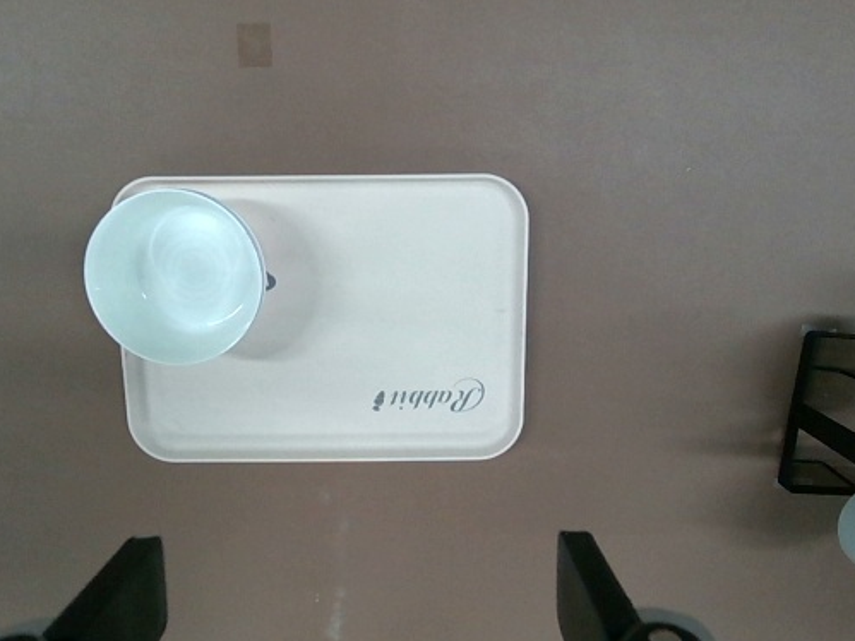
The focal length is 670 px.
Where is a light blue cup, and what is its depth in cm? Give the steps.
Pixel: (173, 263)
Opposite edges: (110, 212), (238, 340)
Apparent span = sqrt((238 - 110)^2 + (340 - 212)^2) = 181 px
True span ≈ 12.0 cm
Distance = focal length * true span / apparent span = 670 * 12.0 / 181 = 44.4 cm
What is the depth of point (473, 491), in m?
0.535
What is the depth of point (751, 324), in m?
0.511
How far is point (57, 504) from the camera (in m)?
0.536
